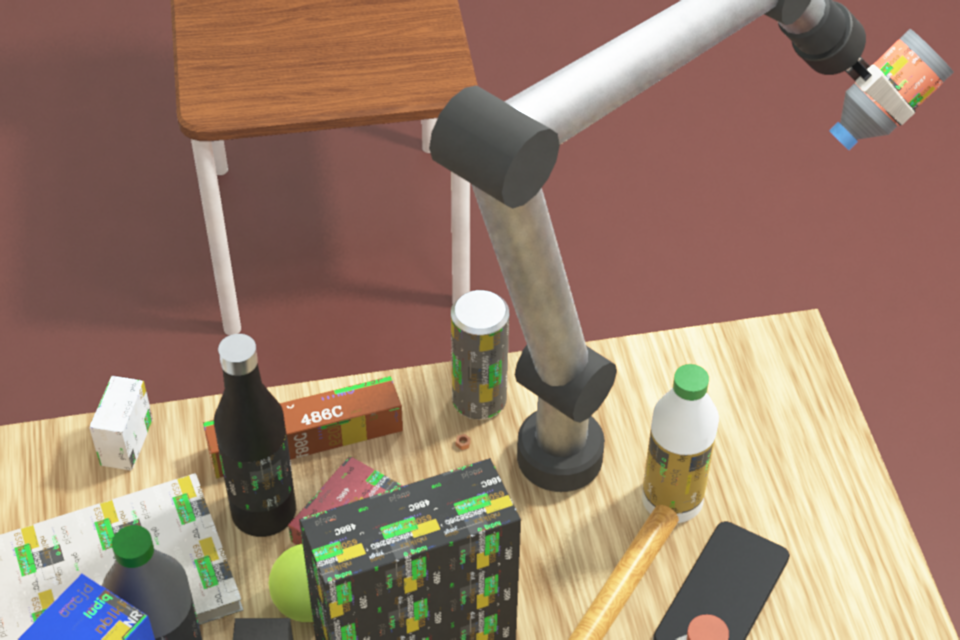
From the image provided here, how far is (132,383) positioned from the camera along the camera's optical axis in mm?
1544

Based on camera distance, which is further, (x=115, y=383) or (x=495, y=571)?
(x=115, y=383)

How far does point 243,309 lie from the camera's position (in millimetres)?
2764

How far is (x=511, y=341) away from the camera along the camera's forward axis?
2721 mm

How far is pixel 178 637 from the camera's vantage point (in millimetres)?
1308

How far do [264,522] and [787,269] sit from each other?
1543 mm

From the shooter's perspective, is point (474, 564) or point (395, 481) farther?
point (395, 481)

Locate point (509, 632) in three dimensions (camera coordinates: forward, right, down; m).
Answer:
(1.389, 0.025, 0.261)

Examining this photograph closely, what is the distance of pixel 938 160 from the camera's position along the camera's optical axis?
300.6 cm

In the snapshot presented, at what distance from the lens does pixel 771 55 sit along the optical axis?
319.4cm

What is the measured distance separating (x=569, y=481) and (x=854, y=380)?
126.2 cm

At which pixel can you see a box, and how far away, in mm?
(121, 423), 1513 mm

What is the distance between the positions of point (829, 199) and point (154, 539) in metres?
1.766

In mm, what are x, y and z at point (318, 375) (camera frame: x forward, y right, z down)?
(2673, -260, 89)

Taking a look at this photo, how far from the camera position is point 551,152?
45.37 inches

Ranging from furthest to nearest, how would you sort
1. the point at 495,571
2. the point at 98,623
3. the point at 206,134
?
the point at 206,134
the point at 495,571
the point at 98,623

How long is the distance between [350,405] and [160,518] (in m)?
0.202

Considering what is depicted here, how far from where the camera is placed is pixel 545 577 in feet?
4.851
